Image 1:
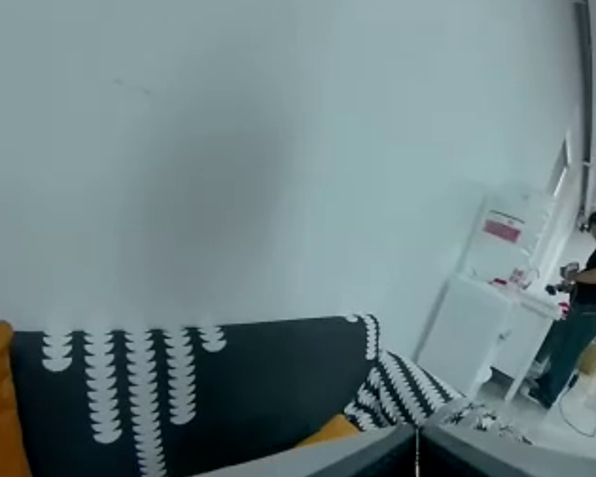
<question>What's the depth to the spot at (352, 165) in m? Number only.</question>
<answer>0.680</answer>
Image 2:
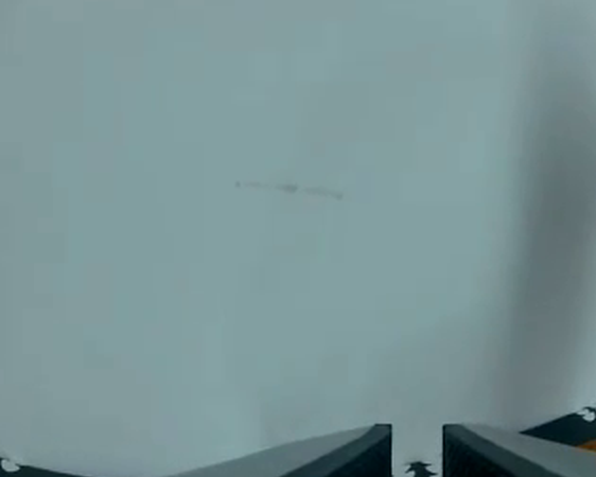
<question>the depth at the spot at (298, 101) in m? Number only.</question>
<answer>0.297</answer>
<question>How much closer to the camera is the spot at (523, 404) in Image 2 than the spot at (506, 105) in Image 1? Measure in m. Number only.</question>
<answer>0.634</answer>
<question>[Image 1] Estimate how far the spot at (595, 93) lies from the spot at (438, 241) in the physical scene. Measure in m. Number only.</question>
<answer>2.266</answer>
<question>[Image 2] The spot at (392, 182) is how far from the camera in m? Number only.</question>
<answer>0.304</answer>
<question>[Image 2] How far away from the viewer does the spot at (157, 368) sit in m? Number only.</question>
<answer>0.320</answer>
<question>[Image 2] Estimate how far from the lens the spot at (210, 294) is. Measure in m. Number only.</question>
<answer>0.314</answer>
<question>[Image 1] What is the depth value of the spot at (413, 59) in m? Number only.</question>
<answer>0.662</answer>
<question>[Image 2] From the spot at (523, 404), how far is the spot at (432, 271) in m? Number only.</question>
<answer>0.332</answer>
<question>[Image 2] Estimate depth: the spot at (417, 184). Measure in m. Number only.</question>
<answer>0.304</answer>
